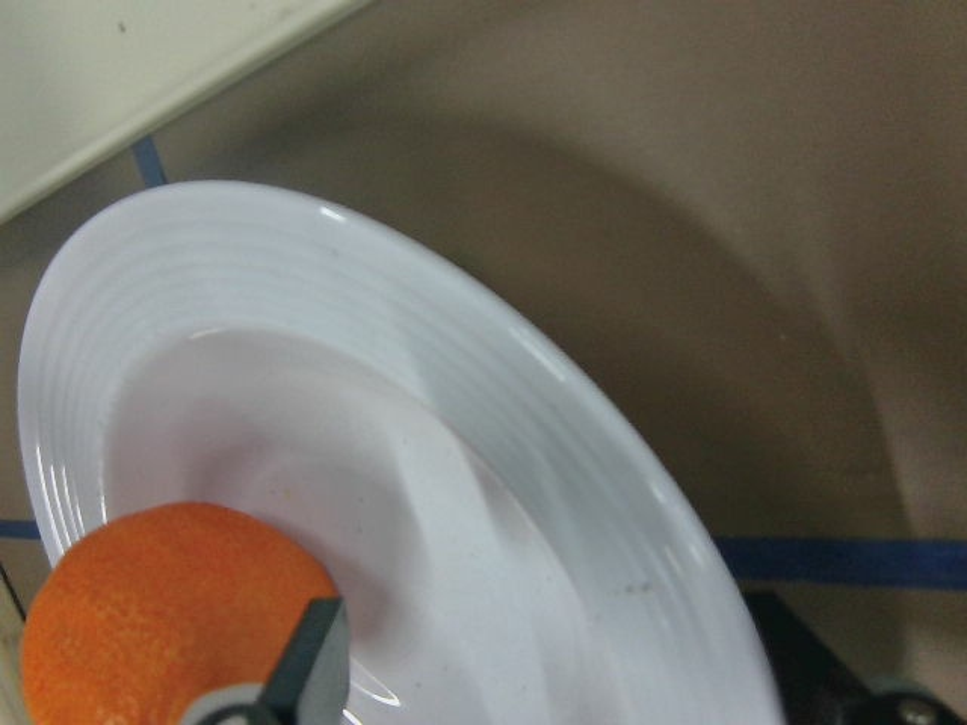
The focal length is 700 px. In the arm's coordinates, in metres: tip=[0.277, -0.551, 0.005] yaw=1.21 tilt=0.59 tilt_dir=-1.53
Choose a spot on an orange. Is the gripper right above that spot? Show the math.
Orange: pixel (176, 603)
Spot straight below the gripper: (539, 620)
Offset right in the image ≈ -0.068 m
Offset up in the image ≈ 0.007 m
Image right, in the arm's axes = (cos(yaw), sin(yaw)) = (cos(1.21), sin(1.21)) = (0.353, 0.936)
Image up, in the arm's axes = (-sin(yaw), cos(yaw)) = (-0.936, 0.353)
Move = offset right * image right + offset up * image up = -0.068 * (0.353, 0.936) + 0.007 * (-0.936, 0.353) = (-0.031, -0.061) m
Target = tip + move = (0.277, -0.551) + (-0.031, -0.061) = (0.246, -0.612) m
Distance to move = sqrt((-0.031)^2 + (-0.061)^2) = 0.068 m
Lined up (within 0.02 m)? 0.068 >= 0.02, so no
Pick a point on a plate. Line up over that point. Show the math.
Plate: pixel (250, 348)
Spot straight below the gripper: (539, 620)
Offset right in the image ≈ -0.068 m
Offset up in the image ≈ 0.060 m
Image right, in the arm's axes = (cos(yaw), sin(yaw)) = (cos(1.21), sin(1.21)) = (0.353, 0.936)
Image up, in the arm's axes = (-sin(yaw), cos(yaw)) = (-0.936, 0.353)
Move = offset right * image right + offset up * image up = -0.068 * (0.353, 0.936) + 0.060 * (-0.936, 0.353) = (-0.080, -0.042) m
Target = tip + move = (0.277, -0.551) + (-0.080, -0.042) = (0.197, -0.593) m
Distance to move = sqrt((-0.080)^2 + (-0.042)^2) = 0.090 m
Lined up before moving (within 0.02 m)? 0.090 >= 0.02, so no
